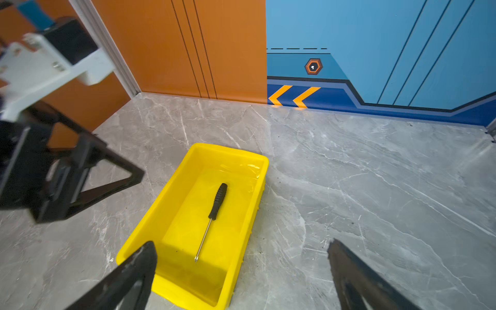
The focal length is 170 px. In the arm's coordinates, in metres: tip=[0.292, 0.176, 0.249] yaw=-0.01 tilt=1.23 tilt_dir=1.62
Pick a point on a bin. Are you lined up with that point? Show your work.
Bin: pixel (231, 151)
Spot straight below the gripper: (263, 298)
Error right in the image ≈ -0.045 m
Error up in the image ≈ 0.222 m
Image right, in the arm's axes = (cos(yaw), sin(yaw)) = (cos(-0.01), sin(-0.01)) = (1.000, -0.010)
Image up, in the arm's axes = (-sin(yaw), cos(yaw)) = (0.010, 1.000)
Move = error right × image right + error up × image up = -0.045 × (1.000, -0.010) + 0.222 × (0.010, 1.000) = (-0.043, 0.222) m
New position = tip + move = (0.292, 0.176) + (-0.043, 0.222) = (0.249, 0.398) m
Distance to move = √((-0.043)² + 0.222²) = 0.226 m
Lined up (within 0.02 m)? 0.226 ≥ 0.02, so no
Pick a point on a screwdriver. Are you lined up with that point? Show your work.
Screwdriver: pixel (216, 204)
Spot straight below the gripper: (263, 298)
Error right in the image ≈ -0.083 m
Error up in the image ≈ 0.141 m
Image right, in the arm's axes = (cos(yaw), sin(yaw)) = (cos(-0.01), sin(-0.01)) = (1.000, -0.010)
Image up, in the arm's axes = (-sin(yaw), cos(yaw)) = (0.010, 1.000)
Move = error right × image right + error up × image up = -0.083 × (1.000, -0.010) + 0.141 × (0.010, 1.000) = (-0.082, 0.142) m
New position = tip + move = (0.292, 0.176) + (-0.082, 0.142) = (0.210, 0.318) m
Distance to move = √((-0.082)² + 0.142²) = 0.164 m
Lined up (within 0.02 m)? 0.164 ≥ 0.02, so no
